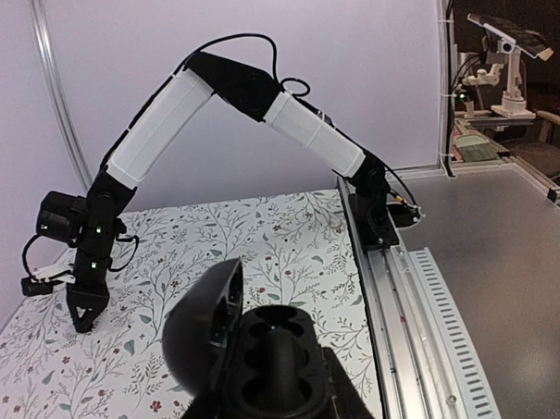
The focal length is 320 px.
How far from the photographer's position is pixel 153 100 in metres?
0.38

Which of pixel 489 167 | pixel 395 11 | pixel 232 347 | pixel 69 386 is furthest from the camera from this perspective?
pixel 489 167

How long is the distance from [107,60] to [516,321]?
3.306 feet

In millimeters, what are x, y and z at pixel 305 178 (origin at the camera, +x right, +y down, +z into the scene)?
(67, -79, 818)

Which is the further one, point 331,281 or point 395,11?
point 395,11

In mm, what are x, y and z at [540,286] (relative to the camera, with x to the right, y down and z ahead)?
(416, 126, 378)

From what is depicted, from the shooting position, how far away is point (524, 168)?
693mm

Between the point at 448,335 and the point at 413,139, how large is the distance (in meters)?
0.53

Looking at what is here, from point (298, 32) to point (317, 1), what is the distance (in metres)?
0.09

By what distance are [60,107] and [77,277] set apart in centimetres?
59.5

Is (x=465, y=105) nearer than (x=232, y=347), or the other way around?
(x=232, y=347)

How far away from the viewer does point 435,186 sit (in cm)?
69.5

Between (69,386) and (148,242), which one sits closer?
(69,386)

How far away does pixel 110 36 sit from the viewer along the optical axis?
641 millimetres

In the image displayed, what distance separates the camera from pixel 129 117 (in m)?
0.75

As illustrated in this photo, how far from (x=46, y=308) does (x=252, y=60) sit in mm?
709

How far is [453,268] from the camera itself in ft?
1.51

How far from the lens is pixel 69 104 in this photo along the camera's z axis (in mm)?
734

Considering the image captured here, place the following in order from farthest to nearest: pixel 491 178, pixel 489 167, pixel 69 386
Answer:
1. pixel 489 167
2. pixel 491 178
3. pixel 69 386

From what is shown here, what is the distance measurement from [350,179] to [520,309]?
351 mm

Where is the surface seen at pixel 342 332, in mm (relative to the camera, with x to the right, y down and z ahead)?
(86, 168, 403)

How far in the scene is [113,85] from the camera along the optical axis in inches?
27.85

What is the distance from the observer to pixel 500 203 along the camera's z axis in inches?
23.25
